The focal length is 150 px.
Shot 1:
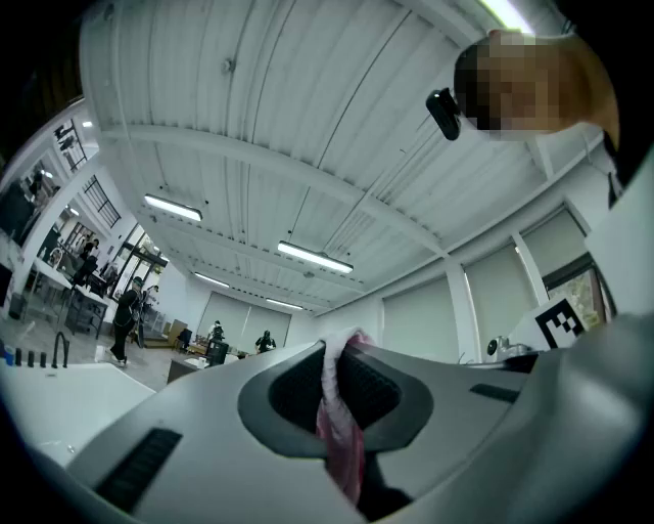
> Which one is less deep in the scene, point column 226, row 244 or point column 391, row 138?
point column 391, row 138
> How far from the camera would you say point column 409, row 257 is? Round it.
247cm
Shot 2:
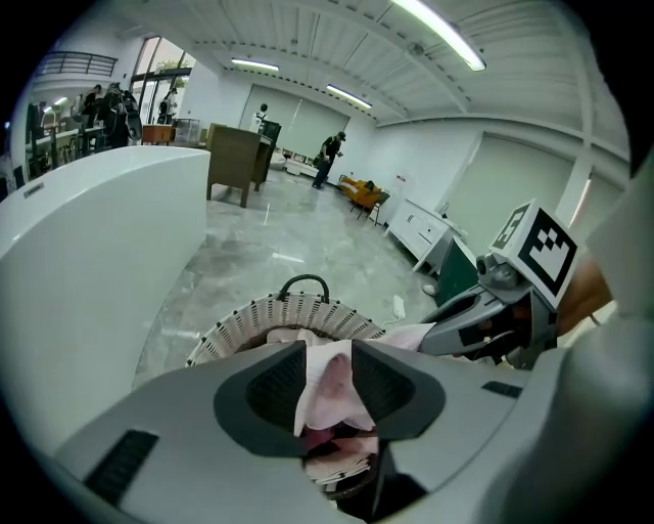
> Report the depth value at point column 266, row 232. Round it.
125cm
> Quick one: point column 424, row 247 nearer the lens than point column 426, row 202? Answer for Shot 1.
no
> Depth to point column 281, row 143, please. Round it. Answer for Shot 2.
429cm
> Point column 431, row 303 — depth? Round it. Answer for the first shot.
225cm
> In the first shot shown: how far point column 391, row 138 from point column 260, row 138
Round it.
127cm
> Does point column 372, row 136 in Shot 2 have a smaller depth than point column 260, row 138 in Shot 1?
no
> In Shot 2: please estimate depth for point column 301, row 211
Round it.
202cm
